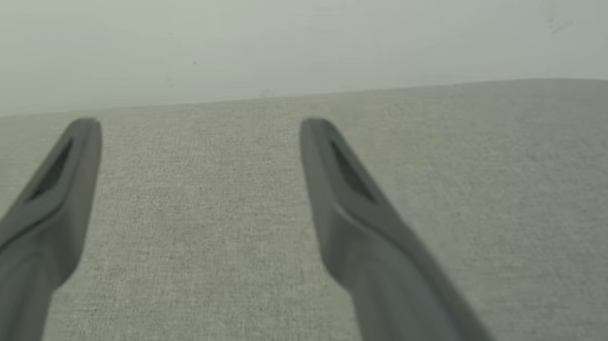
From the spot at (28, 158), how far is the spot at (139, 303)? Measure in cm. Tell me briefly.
The straight-line distance between the spot at (28, 158) and the spot at (139, 303) is 20.3 cm.
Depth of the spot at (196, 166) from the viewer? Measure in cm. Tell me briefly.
From the lens, the spot at (196, 166) is about 37.5 cm away.
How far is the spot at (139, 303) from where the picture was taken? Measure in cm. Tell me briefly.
The depth of the spot at (139, 303) is 26.9 cm.
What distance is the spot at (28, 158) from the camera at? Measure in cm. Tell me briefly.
The camera sees the spot at (28, 158) at a depth of 39.0 cm.
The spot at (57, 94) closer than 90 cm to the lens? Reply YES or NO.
YES.
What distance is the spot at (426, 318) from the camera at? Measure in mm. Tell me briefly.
Along the camera's viewing axis, the spot at (426, 318) is 71 mm out.
